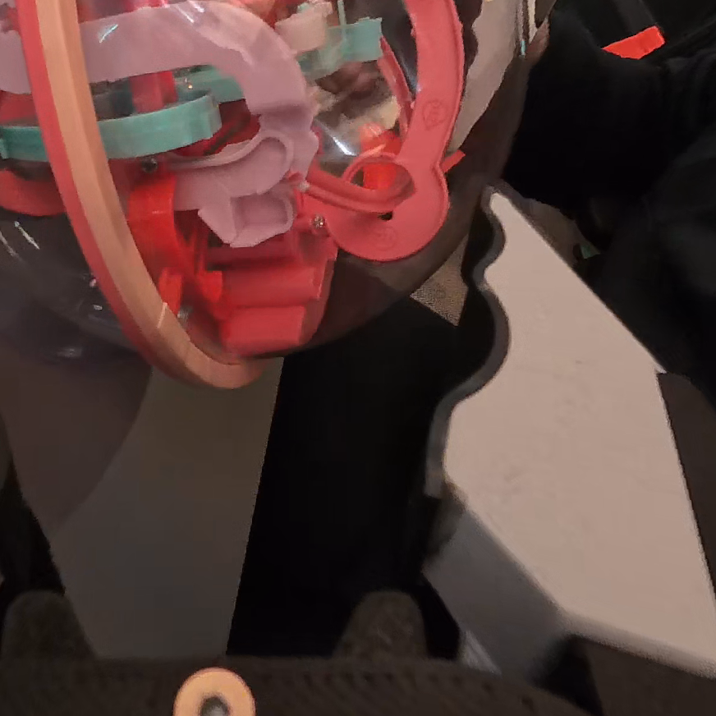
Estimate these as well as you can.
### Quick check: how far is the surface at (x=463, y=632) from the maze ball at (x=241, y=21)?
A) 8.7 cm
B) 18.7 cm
A

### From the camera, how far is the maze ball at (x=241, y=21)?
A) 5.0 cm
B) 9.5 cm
B

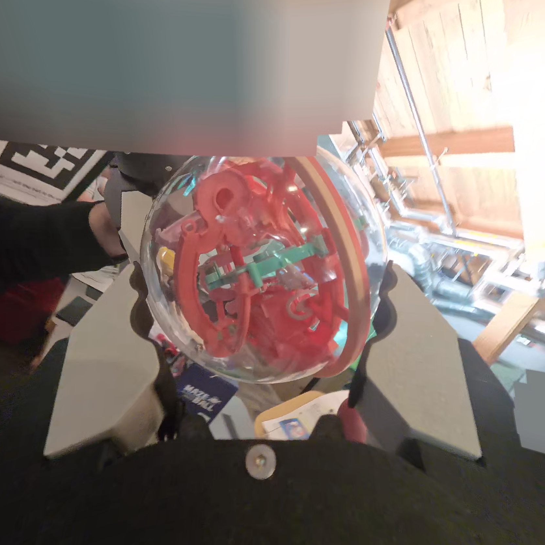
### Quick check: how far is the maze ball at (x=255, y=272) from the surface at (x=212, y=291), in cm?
2.3 cm

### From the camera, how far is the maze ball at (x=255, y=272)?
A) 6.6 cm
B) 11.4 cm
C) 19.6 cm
B

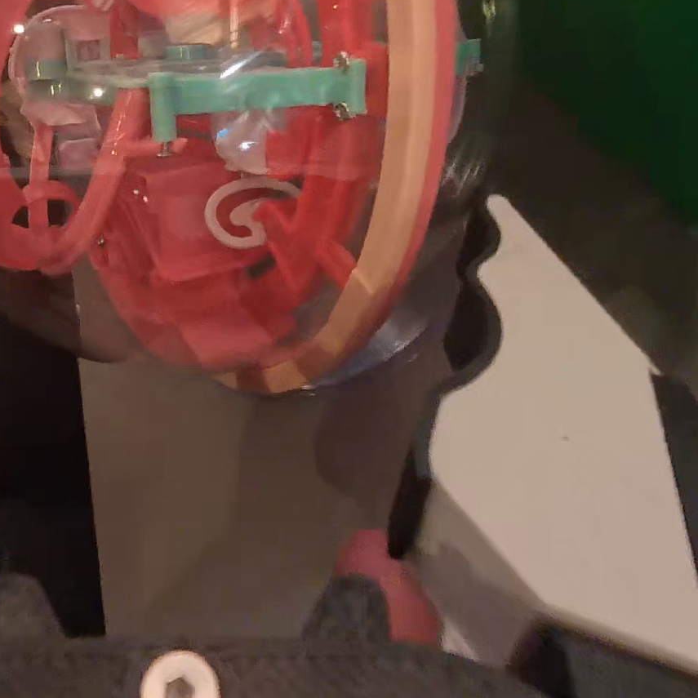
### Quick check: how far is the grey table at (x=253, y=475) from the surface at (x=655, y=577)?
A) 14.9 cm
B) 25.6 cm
A

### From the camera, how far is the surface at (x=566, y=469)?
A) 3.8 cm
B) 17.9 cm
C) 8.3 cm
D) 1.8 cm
C

